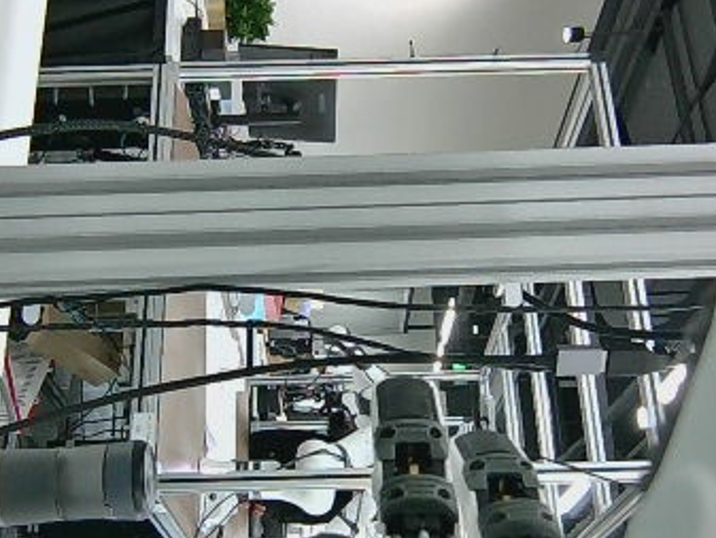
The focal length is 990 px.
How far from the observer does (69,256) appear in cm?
46.2

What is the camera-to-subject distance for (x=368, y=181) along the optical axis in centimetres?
47.3

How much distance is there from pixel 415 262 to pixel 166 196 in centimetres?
12.2

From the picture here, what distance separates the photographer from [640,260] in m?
0.47

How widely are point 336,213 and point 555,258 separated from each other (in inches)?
4.13

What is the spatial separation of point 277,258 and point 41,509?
1.797 feet

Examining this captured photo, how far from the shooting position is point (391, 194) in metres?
0.47

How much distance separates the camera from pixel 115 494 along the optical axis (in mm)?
889

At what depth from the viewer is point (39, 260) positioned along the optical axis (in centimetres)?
46.1

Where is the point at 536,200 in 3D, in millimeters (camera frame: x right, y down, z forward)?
(84, -32, 471)

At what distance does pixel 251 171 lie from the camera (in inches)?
18.72

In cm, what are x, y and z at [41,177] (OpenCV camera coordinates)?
(-15.2, -4.4, 47.3)

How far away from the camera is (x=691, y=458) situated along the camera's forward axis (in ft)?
0.23

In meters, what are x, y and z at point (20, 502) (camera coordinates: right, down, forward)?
(-0.311, 0.215, 0.887)

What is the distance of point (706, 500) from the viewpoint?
0.07 metres
